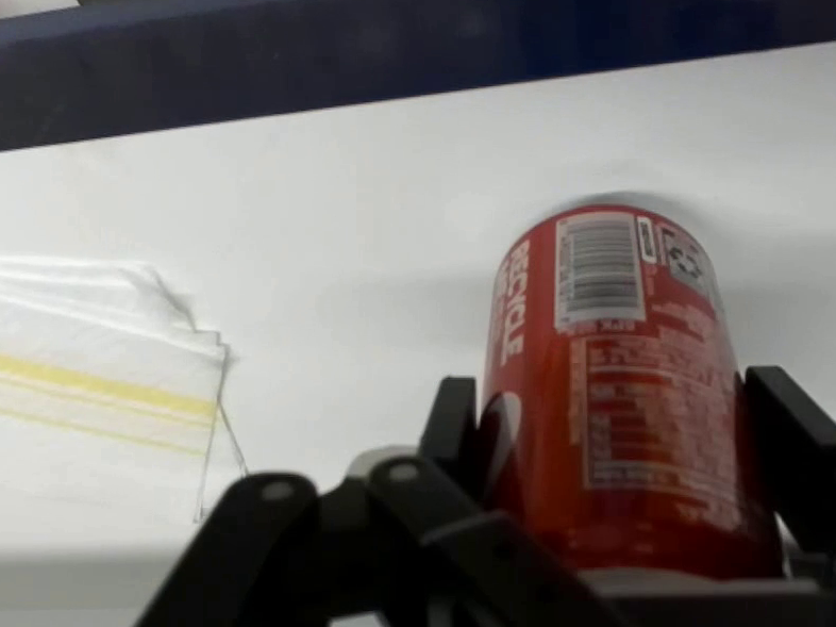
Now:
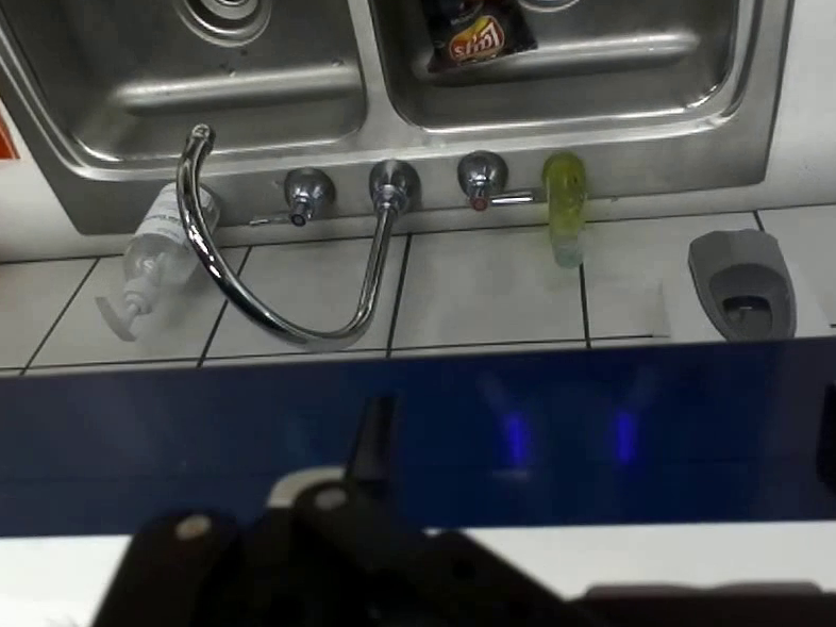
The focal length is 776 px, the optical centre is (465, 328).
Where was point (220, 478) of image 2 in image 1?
[326, 60]
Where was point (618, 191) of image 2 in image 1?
out of view
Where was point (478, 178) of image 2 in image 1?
out of view
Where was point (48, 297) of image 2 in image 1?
hidden
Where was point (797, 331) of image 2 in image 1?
out of view
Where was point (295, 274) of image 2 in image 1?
hidden
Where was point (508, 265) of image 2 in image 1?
hidden
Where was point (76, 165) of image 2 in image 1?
out of view
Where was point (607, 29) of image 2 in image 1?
out of view
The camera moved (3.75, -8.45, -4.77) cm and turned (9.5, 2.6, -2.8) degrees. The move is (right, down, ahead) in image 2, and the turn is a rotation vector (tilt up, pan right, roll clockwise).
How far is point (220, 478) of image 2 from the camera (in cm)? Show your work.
Same point in image 1: (326, 60)
Lens distortion: small
Without the rotation = (326, 60) rotated by (-9.5, -2.6, 2.8) degrees = (306, 189)
Shift in y = 189 − 478 = -289 px
Pixels from centre = 189 − 328 = -139 px
Depth = (focal length × move down − pixels from centre × move ahead) ÷ shift = (776 × (-8.45) − (-139) × (-4.77)) ÷ (-289) = (-6557.2 − 663.03) ÷ (-289) = -7220.23 ÷ (-289) = 25.0 cm
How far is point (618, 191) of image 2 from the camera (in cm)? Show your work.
Same point in image 1: out of view, so can't triangulate
Depth ≈ 88.8 cm
